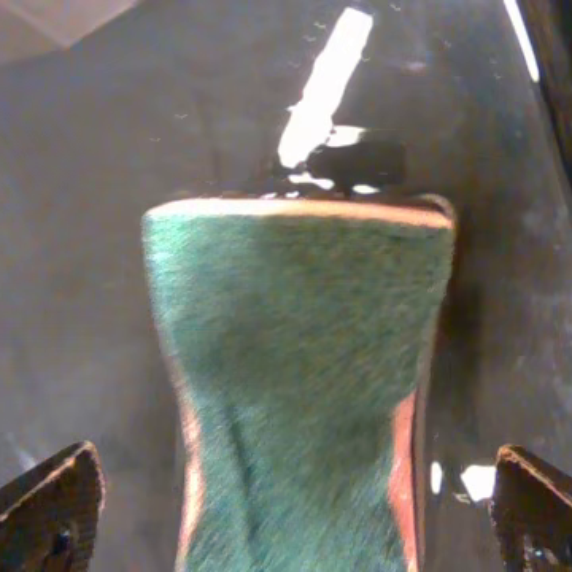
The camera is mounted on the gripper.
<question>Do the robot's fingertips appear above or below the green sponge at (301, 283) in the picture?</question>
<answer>below</answer>
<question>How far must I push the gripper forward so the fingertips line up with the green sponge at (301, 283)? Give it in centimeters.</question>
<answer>1.2 centimeters</answer>
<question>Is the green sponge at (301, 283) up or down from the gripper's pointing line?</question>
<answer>up</answer>
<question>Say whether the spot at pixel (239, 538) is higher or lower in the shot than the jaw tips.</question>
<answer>lower</answer>
